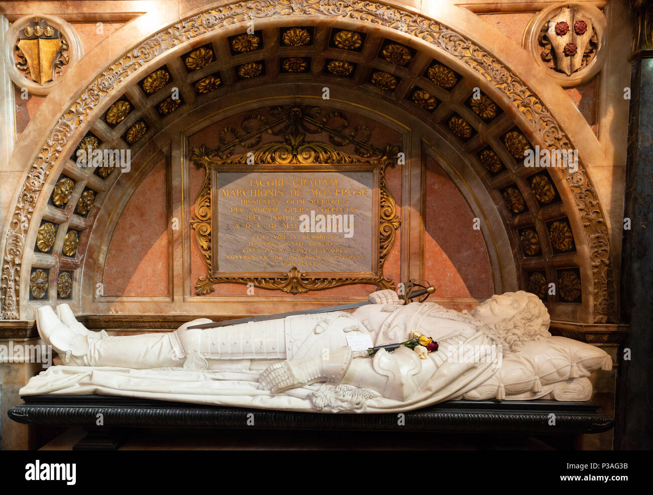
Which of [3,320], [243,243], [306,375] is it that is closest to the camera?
[306,375]

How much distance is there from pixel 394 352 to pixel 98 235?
3.30 meters

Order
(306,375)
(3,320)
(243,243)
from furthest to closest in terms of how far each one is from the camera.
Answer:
(243,243) > (3,320) > (306,375)

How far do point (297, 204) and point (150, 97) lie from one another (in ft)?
5.59

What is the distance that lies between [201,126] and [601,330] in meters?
4.09

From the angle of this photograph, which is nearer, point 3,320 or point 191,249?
point 3,320

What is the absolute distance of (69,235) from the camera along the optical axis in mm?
4285

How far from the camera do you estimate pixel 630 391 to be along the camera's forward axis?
11.5 ft

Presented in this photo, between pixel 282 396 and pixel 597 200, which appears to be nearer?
pixel 282 396

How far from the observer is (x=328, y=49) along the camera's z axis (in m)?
4.12

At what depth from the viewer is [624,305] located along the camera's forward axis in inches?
141

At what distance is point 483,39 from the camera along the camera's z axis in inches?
145

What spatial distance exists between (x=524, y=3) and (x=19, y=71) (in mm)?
4197

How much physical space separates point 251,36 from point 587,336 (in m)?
3.73

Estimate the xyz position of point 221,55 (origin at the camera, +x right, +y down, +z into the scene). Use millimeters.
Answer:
(-932, -1708, 4016)

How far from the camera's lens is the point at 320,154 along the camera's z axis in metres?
4.68

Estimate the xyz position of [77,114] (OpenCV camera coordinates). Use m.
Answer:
(-2.04, -1.09, 3.70)

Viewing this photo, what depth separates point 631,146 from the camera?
356cm

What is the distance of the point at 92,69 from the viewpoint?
368cm

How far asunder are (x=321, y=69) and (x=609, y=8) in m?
2.47

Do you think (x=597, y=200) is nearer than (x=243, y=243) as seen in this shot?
Yes

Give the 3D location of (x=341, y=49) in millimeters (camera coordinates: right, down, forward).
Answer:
(139, -1797, 4098)

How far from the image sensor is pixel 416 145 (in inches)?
184
